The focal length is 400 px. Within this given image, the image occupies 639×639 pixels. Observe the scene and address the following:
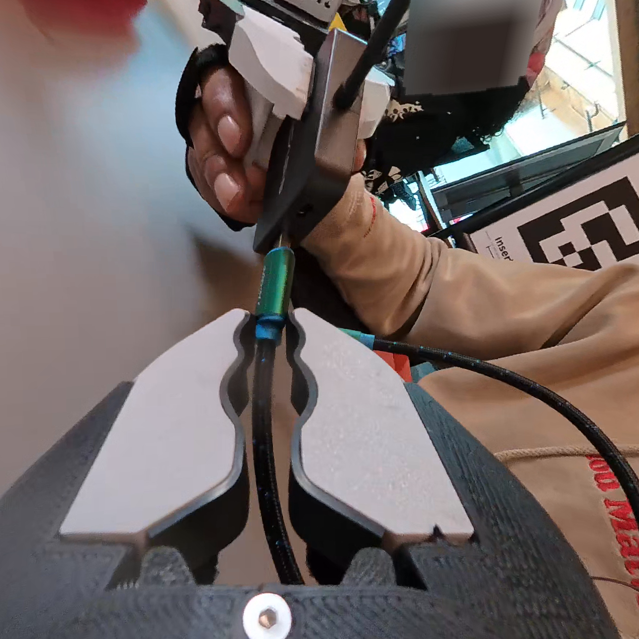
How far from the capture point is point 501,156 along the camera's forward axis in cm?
516.2

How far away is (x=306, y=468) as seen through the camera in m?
0.073

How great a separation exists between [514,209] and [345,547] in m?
0.760

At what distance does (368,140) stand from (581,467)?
919 millimetres

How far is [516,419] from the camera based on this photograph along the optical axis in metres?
0.368

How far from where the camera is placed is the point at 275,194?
150 mm

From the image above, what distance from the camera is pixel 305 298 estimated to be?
1.206 ft

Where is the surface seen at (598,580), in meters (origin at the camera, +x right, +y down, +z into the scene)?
(0.175, 0.170, 0.276)

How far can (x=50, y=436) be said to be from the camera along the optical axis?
13.6cm

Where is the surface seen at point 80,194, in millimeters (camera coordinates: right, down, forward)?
(-125, -63, 198)

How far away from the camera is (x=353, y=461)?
7.5 cm

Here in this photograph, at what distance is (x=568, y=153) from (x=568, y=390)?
2.090 feet

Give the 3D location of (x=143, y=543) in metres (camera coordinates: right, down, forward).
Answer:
(-0.028, 0.035, 0.057)

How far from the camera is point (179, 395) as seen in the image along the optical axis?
0.282 ft

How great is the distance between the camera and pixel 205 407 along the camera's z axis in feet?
0.275

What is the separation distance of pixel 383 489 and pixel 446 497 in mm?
11

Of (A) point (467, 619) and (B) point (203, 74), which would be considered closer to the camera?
(A) point (467, 619)

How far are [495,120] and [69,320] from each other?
115.9 cm

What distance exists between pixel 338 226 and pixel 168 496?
32.6cm
